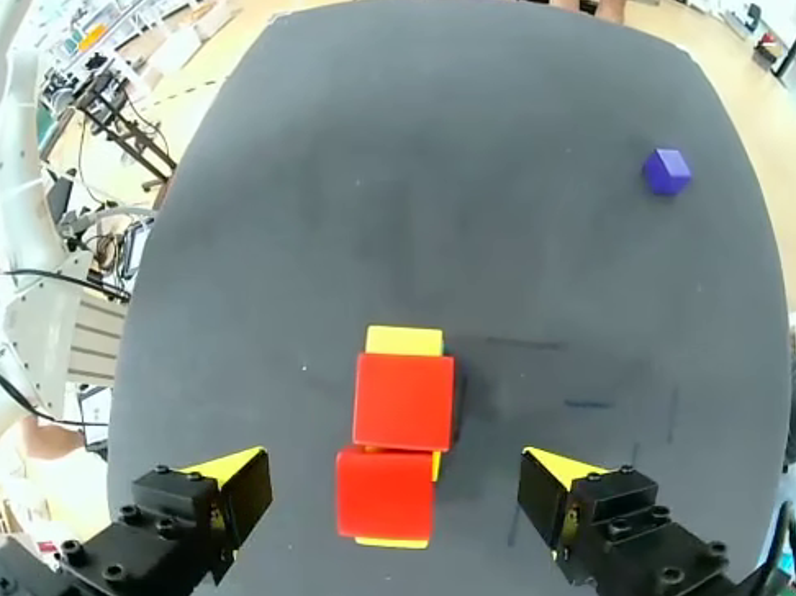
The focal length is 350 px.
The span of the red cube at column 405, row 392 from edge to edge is 30 millimeters.
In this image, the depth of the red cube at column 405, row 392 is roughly 107 millimeters.
